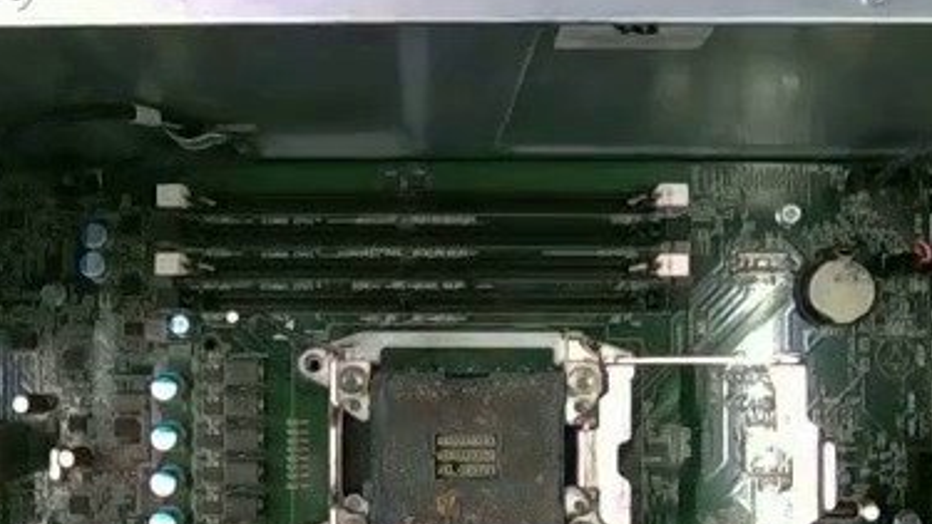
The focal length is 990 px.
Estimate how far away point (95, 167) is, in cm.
30.9
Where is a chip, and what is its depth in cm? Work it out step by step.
Pixel: (470, 448)
Edges: (374, 454), (566, 457)
Size in the image = √((566 − 374)² + (457 − 454)²) = 192 px
Physical size ≈ 5.8 cm
Depth = focal length × physical size / size in the image = 990 × 5.8 / 192 = 29.9 cm
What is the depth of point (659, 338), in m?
0.30
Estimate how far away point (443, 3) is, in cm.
15.8
